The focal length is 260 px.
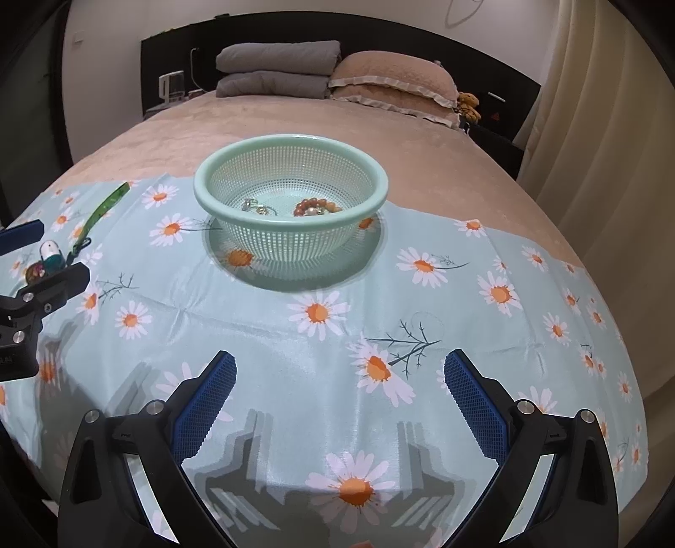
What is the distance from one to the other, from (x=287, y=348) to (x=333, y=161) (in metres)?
0.252

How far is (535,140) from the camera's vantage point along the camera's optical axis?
1.013 m

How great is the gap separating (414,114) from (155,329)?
136.2cm

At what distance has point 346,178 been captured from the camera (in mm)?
328

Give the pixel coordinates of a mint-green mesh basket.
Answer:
[291, 145]

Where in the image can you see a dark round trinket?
(34, 269)

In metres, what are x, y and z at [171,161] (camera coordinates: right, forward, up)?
(-0.325, 0.395, 0.234)

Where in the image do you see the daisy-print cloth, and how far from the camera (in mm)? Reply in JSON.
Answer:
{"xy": [295, 337], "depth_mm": 213}

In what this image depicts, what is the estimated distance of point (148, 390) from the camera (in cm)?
15.1

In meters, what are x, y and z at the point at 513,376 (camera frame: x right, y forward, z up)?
(0.173, 0.199, -0.094)

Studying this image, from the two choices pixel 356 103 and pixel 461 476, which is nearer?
pixel 461 476

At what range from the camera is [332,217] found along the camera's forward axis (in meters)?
0.203

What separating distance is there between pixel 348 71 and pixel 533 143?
3.678 feet

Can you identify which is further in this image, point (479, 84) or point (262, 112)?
point (479, 84)

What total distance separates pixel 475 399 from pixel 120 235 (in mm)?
385

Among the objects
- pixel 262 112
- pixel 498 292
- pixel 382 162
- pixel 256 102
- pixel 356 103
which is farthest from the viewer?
pixel 356 103

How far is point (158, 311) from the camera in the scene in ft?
0.655

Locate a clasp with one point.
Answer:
[103, 207]

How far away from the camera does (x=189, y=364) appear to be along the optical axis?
0.580 ft

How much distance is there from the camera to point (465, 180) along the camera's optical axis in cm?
52.4

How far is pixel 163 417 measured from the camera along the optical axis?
5.8cm
